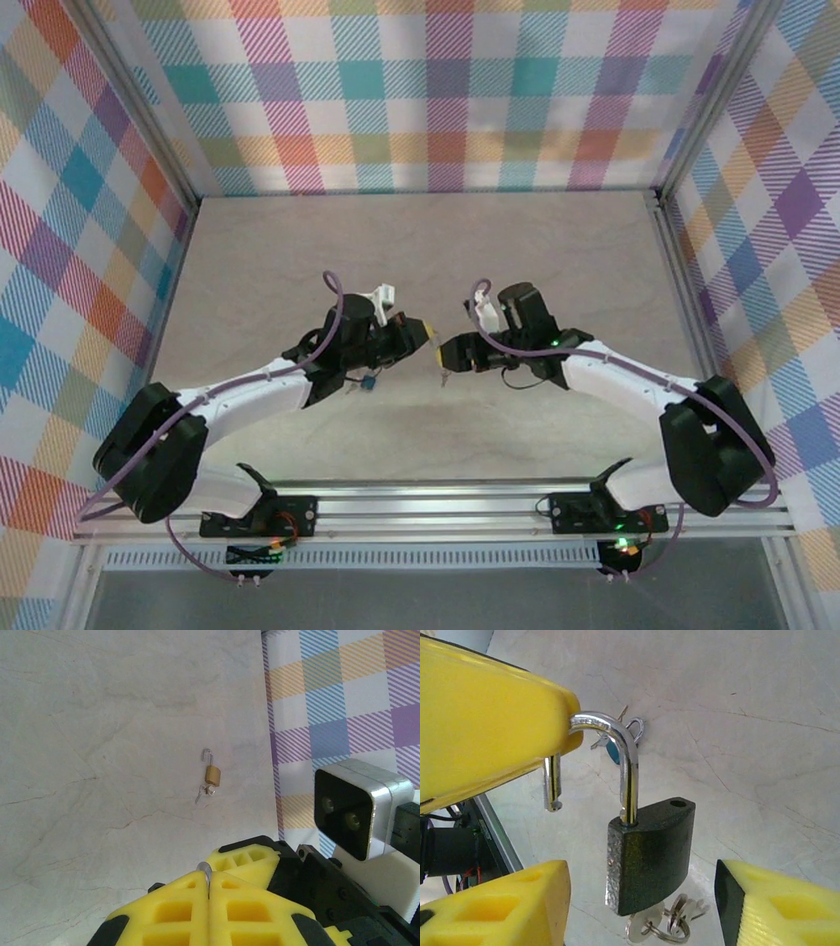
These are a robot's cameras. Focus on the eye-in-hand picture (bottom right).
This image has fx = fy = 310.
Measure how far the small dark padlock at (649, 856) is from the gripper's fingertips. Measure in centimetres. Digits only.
0.9
